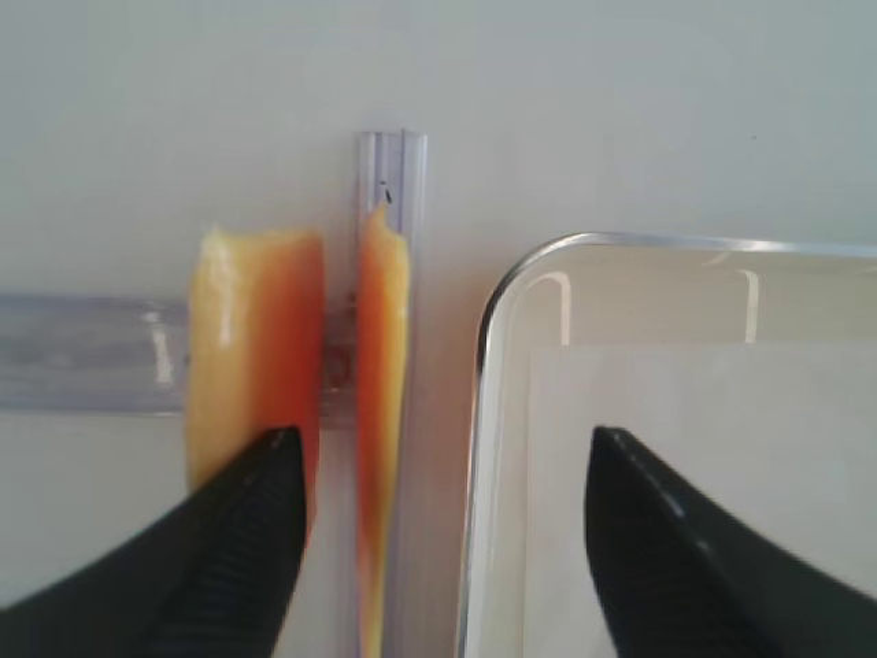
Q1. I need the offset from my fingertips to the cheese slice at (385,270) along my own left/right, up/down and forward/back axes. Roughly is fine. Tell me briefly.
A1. Move the gripper 1 cm to the left, 4 cm up and 0 cm back.

